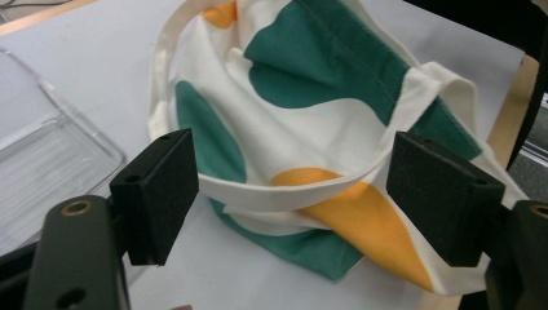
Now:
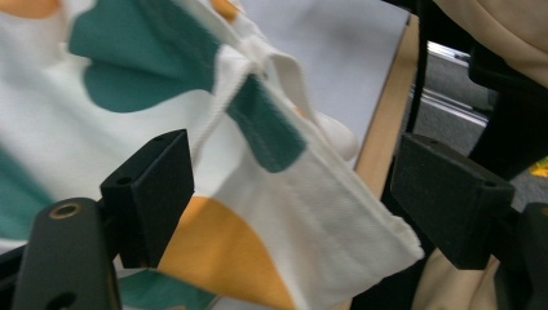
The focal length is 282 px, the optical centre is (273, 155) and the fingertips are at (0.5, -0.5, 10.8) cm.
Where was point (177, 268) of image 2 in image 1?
[348, 230]
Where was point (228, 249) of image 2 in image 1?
[380, 226]
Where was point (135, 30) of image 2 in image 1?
[303, 44]
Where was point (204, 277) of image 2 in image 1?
[368, 242]
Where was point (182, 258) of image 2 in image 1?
[353, 224]
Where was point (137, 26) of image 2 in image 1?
[306, 41]
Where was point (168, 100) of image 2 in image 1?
[322, 103]
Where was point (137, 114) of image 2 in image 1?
[297, 111]
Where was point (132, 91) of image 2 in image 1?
[290, 91]
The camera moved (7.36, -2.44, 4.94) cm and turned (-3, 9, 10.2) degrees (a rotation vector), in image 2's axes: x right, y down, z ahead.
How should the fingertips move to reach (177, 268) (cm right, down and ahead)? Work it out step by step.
In image 1: (348, 230)
Lens distortion: small
Corrected for the turn = (348, 230) rotated by (3, -9, -10.2) degrees = (312, 202)
Shift in x = 312 − 177 = 135 px
Pixels from centre = 312 − 273 = 39 px
Depth = (focal length × move right − pixels from centre × move ahead) / shift = (282 × 7.36 − 39 × 4.94) / 135 = (2075.52 − 192.66) / 135 = 1882.86 / 135 = 13.9 cm
Right of the camera = (x − centre x) × depth / focal length = (177 − 273) × 13.9 / 282 = -4.7 cm
Down from the camera = (y − centre y) × depth / focal length = (268 − 155) × 13.9 / 282 = 5.6 cm
Offset = (right, down, depth) − fingertips = (-4.7, 5.6, 13.9) − (0.5, -0.5, 10.8) = (-5.2, 6.1, 3.1) cm
Is that point where the fingertips would close? no
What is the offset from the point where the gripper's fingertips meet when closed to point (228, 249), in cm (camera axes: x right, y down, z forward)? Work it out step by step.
In image 1: (380, 226)
Lens distortion: small
Corrected for the turn = (380, 226) rotated by (3, -9, -10.2) degrees = (340, 193)
Shift in x = 340 − 228 = 112 px
Pixels from centre = 340 − 273 = 67 px
Depth = (focal length × move right − pixels from centre × move ahead) / shift = (282 × 7.36 − 67 × 4.94) / 112 = (2075.52 − 330.98) / 112 = 1744.54 / 112 = 15.6 cm
Right of the camera = (x − centre x) × depth / focal length = (228 − 273) × 15.6 / 282 = -2.5 cm
Down from the camera = (y − centre y) × depth / focal length = (249 − 155) × 15.6 / 282 = 5.2 cm
Offset = (right, down, depth) − fingertips = (-2.5, 5.2, 15.6) − (0.5, -0.5, 10.8) = (-3.0, 5.7, 4.8) cm
Is that point where the fingertips would close? no
